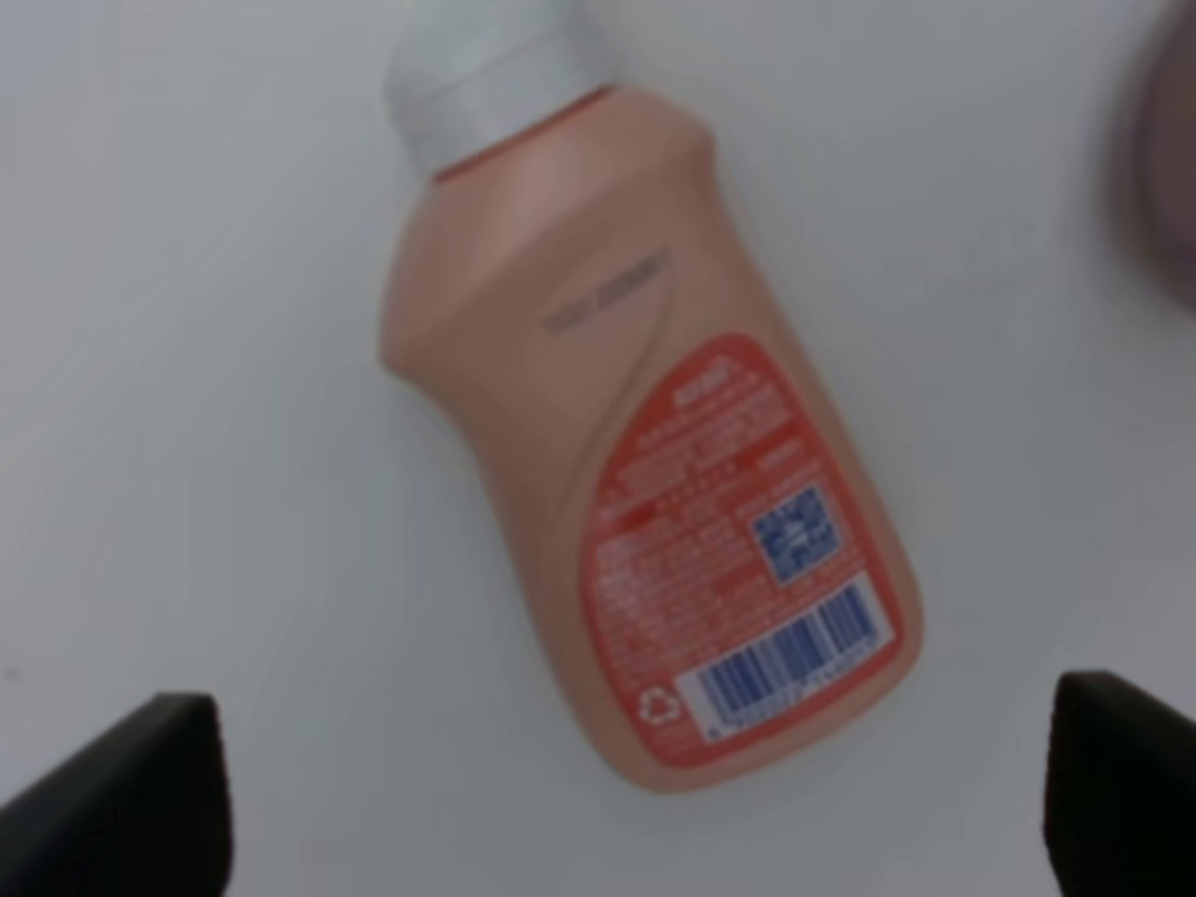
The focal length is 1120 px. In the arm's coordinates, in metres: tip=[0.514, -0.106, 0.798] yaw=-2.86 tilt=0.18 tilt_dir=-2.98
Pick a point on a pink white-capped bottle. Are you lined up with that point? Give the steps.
Pink white-capped bottle: at (653, 503)
Where the gripper would land: (581, 578)
Gap right in the image: about 0.009 m
Gap up in the image: about 0.011 m
Image right, in the arm's axes = (cos(yaw), sin(yaw)) = (cos(-2.86), sin(-2.86)) = (-0.961, -0.278)
Image up, in the arm's axes = (-sin(yaw), cos(yaw)) = (0.278, -0.961)
Move = gap right * image right + gap up * image up = 0.009 * (-0.961, -0.278) + 0.011 * (0.278, -0.961) = (-0.006, -0.013) m
New position = tip + move = (0.514, -0.106) + (-0.006, -0.013) = (0.508, -0.119) m
Length of the move = sqrt((-0.006)^2 + (-0.013)^2) = 0.014 m
Lined up (within 0.02 m)? 0.014 < 0.02, so yes
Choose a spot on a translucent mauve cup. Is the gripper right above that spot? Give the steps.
Translucent mauve cup: at (1167, 170)
Where the gripper would land: (581, 578)
Gap right in the image: about 0.098 m
Gap up in the image: about 0.044 m
Image right, in the arm's axes = (cos(yaw), sin(yaw)) = (cos(-2.86), sin(-2.86)) = (-0.961, -0.278)
Image up, in the arm's axes = (-sin(yaw), cos(yaw)) = (0.278, -0.961)
Move = gap right * image right + gap up * image up = 0.098 * (-0.961, -0.278) + 0.044 * (0.278, -0.961) = (-0.082, -0.070) m
New position = tip + move = (0.514, -0.106) + (-0.082, -0.070) = (0.432, -0.176) m
Length of the move = sqrt((-0.082)^2 + (-0.070)^2) = 0.108 m
Lined up (within 0.02 m)? 0.108 >= 0.02, so no
